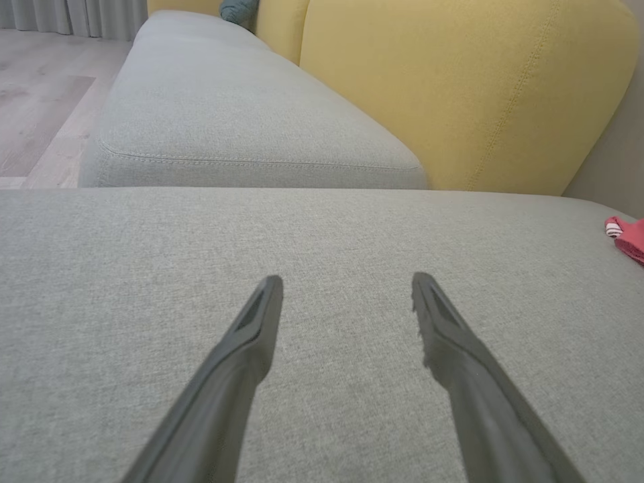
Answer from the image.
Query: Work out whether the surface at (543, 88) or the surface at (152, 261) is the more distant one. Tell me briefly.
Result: The surface at (543, 88), it's more distant.
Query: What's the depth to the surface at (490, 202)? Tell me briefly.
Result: Roughly 16.0 inches from the viewpoint.
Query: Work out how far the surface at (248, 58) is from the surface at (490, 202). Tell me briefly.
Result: Roughly 35.4 inches in a straight line.
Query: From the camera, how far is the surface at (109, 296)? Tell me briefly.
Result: Around 7.0 inches.
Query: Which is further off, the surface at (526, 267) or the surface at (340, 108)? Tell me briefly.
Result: The surface at (340, 108), by depth.
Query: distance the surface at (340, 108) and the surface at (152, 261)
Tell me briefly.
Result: Best guess: 24.5 inches.
